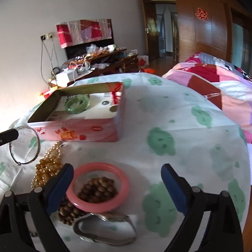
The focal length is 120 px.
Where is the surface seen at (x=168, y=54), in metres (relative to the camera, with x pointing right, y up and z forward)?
(1.703, 2.759, 3.800)

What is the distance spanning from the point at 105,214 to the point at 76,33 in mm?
1671

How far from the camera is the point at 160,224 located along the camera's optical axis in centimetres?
9.6

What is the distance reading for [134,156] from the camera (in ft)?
0.558

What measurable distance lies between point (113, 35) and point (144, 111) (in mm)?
2128

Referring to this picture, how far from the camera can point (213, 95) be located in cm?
39.1

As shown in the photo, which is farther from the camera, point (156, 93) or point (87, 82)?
point (87, 82)

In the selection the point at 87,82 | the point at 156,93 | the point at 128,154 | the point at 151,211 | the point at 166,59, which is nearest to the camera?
the point at 151,211

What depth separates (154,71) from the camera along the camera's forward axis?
2.260 m

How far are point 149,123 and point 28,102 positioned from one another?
1519mm

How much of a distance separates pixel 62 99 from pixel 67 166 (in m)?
0.275

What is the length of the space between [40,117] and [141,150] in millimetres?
240

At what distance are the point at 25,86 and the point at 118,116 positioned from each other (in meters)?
1.464

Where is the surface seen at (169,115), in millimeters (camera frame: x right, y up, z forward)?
(90, 22, 232)

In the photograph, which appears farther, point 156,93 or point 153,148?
point 156,93

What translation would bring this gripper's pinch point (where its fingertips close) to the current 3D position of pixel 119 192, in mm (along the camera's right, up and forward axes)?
(3, -31, -8)

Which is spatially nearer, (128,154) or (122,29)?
(128,154)

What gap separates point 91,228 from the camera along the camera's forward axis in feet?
0.315

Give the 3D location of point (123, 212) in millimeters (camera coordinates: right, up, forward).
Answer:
(-1, -100, 113)

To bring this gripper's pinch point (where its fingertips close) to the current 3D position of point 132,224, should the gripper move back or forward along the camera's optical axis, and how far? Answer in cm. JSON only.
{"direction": "back", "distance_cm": 2.7}

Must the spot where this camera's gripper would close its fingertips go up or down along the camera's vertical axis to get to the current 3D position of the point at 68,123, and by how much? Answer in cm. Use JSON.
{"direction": "up", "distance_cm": 4.7}

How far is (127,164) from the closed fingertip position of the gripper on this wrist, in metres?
0.038

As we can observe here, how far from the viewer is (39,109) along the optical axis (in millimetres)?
226

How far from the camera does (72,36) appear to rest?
1027 mm

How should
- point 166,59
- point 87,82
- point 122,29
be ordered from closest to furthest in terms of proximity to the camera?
point 87,82 → point 122,29 → point 166,59

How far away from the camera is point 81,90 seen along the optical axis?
293 mm

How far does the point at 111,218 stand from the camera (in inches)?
3.44
